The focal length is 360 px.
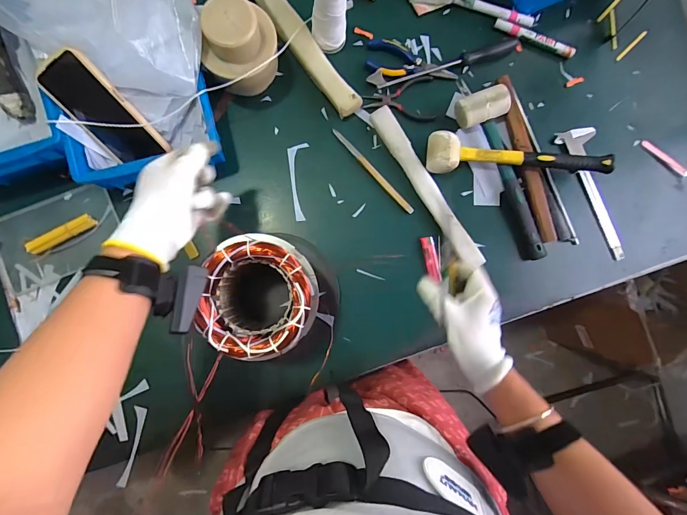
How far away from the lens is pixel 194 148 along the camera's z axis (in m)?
0.396

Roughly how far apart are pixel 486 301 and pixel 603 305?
2.887 ft

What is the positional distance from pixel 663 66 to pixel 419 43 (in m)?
0.441

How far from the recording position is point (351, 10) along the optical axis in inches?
23.82

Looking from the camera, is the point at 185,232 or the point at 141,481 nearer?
the point at 185,232

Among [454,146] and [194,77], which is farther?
[454,146]

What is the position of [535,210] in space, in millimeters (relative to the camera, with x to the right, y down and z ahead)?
(315, -77, 593)

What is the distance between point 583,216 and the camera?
24.90 inches

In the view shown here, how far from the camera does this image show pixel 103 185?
56.0cm

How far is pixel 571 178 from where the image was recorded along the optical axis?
0.627 metres

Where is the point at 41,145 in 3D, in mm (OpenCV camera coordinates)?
(-406, -150, 481)

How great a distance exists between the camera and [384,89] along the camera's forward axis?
600 millimetres

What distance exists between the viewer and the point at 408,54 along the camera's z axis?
0.601 metres

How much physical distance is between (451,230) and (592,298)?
78.1cm

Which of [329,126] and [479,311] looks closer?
[479,311]

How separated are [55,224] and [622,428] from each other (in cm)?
183.3

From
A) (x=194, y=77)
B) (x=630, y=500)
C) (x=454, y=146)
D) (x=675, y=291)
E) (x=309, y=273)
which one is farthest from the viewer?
(x=675, y=291)

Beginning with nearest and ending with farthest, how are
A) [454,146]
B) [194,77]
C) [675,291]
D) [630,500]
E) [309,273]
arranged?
[630,500] → [309,273] → [194,77] → [454,146] → [675,291]

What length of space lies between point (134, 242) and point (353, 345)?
363mm

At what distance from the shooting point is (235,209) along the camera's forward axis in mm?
577

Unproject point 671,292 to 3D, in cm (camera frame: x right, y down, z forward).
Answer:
(111.8, 12.0, 123.3)

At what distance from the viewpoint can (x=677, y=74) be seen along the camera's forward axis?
62.7 cm

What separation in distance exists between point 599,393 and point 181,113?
169.7cm
